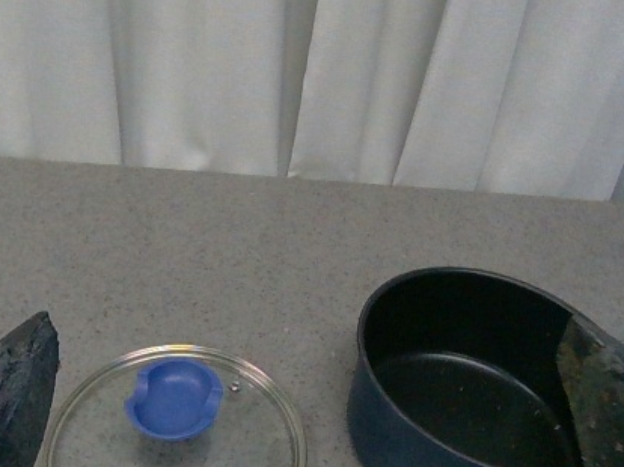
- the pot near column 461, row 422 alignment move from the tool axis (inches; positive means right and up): [5.6, -10.5]
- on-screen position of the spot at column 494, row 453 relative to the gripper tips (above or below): below
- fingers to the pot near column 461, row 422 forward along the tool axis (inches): 8.6
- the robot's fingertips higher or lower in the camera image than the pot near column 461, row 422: higher
